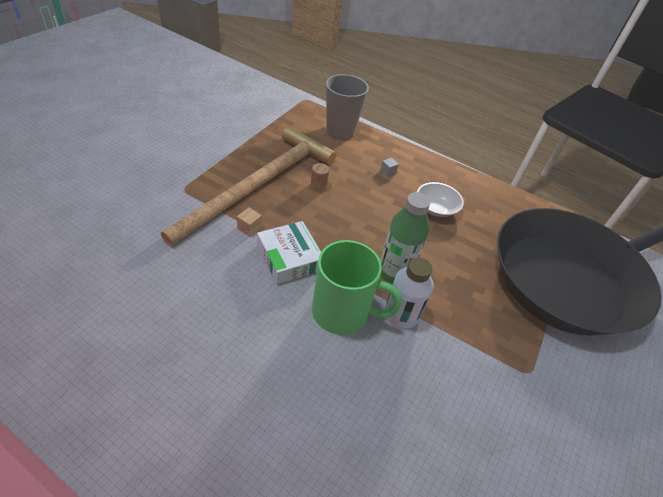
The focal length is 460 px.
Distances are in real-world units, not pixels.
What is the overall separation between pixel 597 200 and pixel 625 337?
1.701 metres

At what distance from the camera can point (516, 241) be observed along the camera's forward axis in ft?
2.486

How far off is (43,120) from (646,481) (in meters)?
1.072

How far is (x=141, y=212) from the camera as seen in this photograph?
2.352ft

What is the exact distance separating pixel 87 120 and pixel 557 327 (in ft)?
2.883

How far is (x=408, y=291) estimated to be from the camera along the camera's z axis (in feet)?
1.879

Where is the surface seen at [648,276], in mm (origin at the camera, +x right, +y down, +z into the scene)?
(477, 42, 689)

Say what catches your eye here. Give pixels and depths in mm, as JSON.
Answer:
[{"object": "hammer", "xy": [249, 184], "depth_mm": 754}, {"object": "box", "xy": [288, 252], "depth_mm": 657}, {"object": "pan", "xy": [578, 272], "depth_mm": 728}, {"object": "block", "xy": [389, 166], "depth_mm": 829}]

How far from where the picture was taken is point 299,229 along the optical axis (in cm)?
68.9

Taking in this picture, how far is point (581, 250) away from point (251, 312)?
55.0 centimetres

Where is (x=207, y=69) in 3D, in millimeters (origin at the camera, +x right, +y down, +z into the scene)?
(-279, -402, 1030)

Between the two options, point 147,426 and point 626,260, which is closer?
point 147,426

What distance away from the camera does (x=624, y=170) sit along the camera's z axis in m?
2.306

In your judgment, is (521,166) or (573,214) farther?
(521,166)

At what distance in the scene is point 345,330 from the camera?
601 mm

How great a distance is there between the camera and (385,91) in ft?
8.437

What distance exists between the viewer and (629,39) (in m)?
1.705
